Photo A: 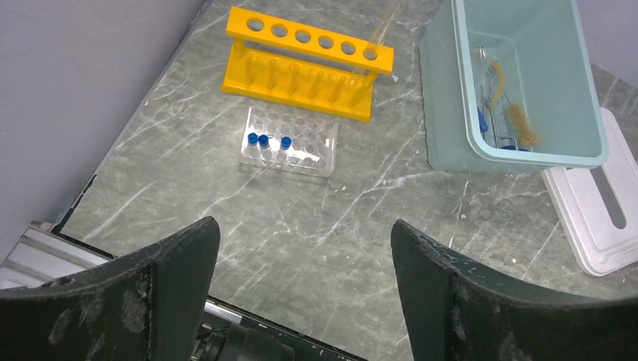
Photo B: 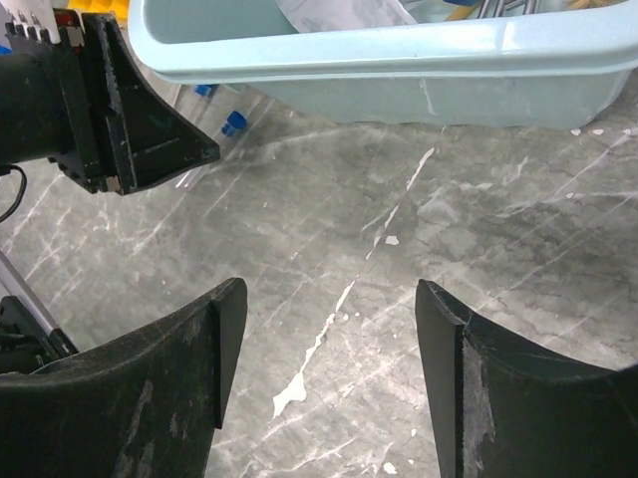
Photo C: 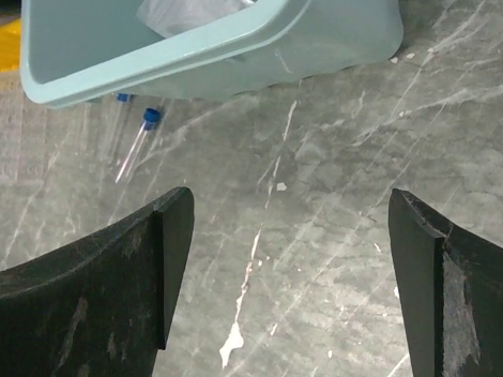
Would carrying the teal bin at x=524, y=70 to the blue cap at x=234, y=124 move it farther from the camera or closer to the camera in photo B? Farther.
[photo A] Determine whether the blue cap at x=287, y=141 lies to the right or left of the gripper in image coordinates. Left.
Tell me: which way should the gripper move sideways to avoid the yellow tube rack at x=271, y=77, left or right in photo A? Right.
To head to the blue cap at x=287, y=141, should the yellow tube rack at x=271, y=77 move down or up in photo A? Down.
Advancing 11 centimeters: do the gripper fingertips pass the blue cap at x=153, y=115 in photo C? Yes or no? No.
